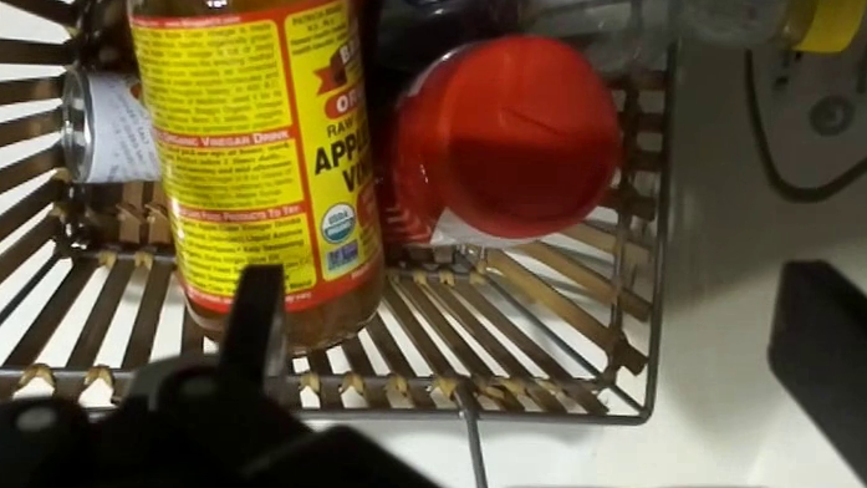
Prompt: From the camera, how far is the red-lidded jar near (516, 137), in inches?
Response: Approximately 11.1 inches.

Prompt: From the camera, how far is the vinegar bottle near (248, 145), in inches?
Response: Approximately 10.0 inches.

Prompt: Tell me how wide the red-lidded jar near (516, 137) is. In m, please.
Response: Close to 0.077 meters.

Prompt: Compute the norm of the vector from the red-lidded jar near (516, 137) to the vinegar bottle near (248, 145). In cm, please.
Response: It comes to 8.4 centimeters.

